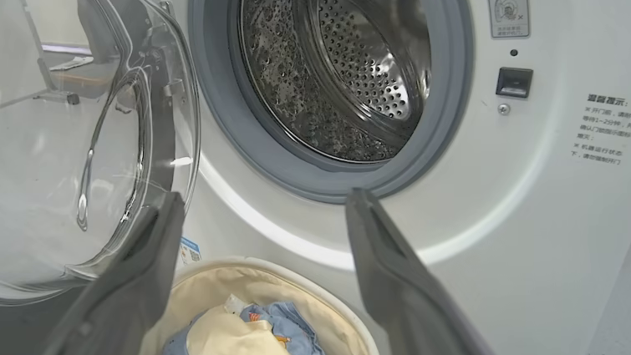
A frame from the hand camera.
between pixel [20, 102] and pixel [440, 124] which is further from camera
pixel [440, 124]
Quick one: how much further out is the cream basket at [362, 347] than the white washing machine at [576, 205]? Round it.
0.14 meters
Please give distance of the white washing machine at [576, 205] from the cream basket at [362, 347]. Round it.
0.26 meters
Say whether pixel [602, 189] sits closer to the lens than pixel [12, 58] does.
nope
